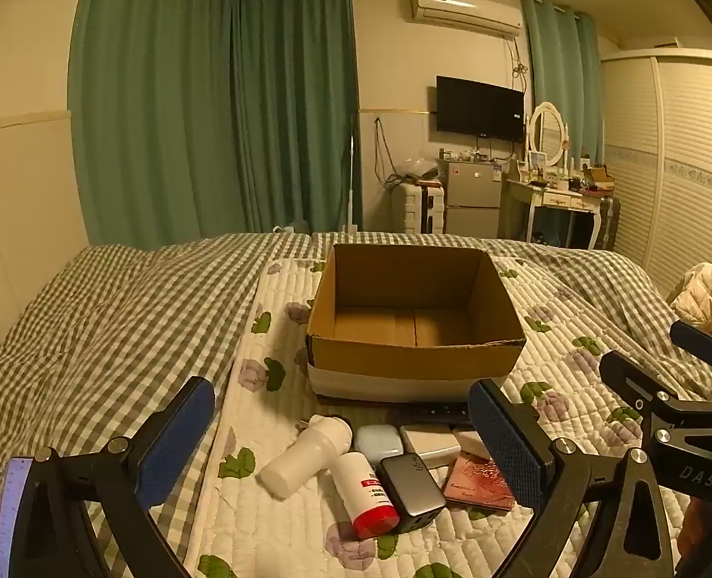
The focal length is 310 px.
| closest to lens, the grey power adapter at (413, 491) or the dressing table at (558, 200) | the grey power adapter |
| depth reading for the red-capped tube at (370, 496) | 20cm |
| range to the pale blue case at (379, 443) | 28cm |
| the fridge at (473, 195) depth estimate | 189cm |
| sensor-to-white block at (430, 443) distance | 27cm |
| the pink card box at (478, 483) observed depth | 23cm |
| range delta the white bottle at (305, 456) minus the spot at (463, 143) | -181cm |
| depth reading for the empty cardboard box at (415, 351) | 27cm |
